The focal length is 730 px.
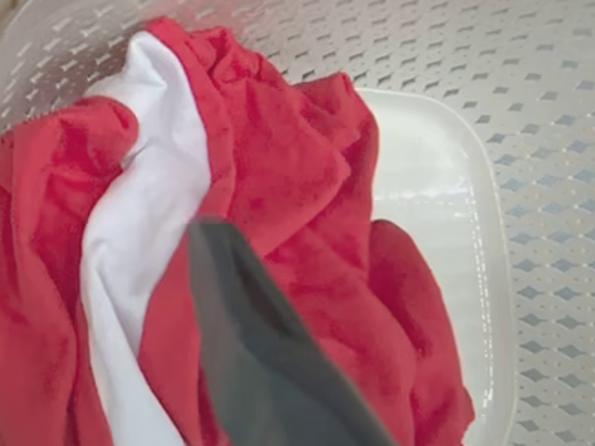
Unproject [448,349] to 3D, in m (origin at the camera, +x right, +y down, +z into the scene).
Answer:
(0.041, 0.037, 0.235)

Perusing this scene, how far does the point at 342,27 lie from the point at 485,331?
161 millimetres

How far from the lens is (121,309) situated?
18.8 centimetres

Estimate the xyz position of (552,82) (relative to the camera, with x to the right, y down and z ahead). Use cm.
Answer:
(9.1, -5.3, 31.7)

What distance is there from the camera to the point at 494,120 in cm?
34.0

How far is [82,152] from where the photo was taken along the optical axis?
19.2cm

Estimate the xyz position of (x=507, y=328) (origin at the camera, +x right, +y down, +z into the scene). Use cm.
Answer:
(8.5, 4.5, 35.6)

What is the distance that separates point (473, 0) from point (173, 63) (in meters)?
0.111

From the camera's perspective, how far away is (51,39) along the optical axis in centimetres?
17.2

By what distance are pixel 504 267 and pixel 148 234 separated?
202 mm

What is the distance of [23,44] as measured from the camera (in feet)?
0.513

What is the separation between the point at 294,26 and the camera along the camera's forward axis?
9.88 inches

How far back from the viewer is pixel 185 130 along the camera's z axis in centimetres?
21.2

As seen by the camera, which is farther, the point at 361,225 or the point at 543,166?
the point at 543,166

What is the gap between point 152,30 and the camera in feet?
0.676

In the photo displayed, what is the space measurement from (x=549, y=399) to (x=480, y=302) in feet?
0.152

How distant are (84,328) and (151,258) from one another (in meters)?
0.027

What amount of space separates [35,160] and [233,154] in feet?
0.200

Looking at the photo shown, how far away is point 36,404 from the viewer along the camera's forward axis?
0.176m
